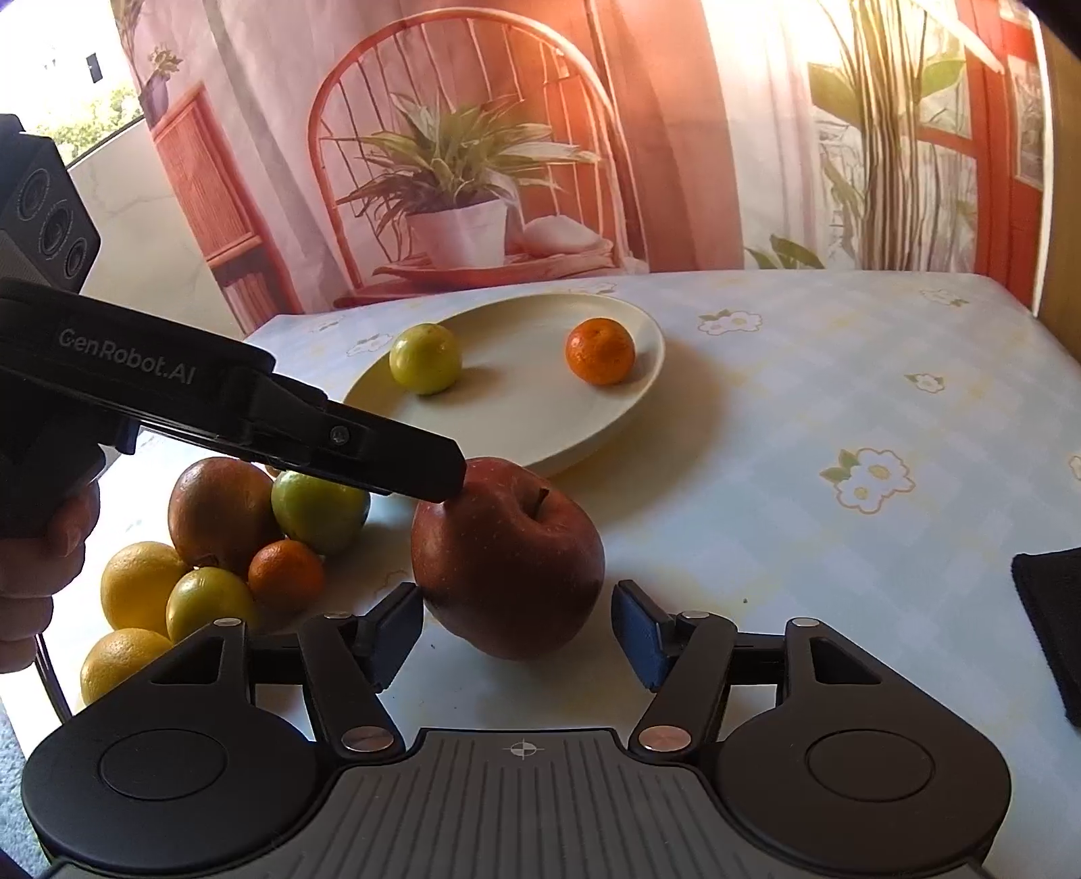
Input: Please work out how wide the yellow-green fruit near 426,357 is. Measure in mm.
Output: Approx. 46 millimeters
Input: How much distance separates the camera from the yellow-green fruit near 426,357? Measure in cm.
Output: Approx. 30.3 centimeters
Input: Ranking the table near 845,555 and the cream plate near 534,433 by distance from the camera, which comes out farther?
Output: The cream plate
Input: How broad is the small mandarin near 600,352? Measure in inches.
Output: Approx. 1.6 inches
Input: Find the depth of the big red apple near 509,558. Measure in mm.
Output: Approx. 122 millimeters
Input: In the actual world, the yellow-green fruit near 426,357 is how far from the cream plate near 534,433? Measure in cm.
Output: Approx. 9.1 centimeters
